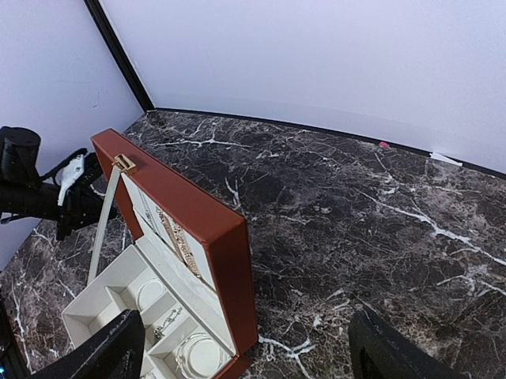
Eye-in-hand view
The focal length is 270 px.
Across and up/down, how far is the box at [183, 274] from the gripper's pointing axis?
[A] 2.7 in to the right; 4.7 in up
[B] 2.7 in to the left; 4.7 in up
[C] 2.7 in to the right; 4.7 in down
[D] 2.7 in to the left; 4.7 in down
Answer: D
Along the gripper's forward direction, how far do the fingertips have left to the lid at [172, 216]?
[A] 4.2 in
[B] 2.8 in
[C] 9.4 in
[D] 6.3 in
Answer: B
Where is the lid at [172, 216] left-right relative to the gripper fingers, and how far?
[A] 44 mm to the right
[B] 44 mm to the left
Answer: B
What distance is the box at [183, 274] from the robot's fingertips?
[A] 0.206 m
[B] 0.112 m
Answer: A
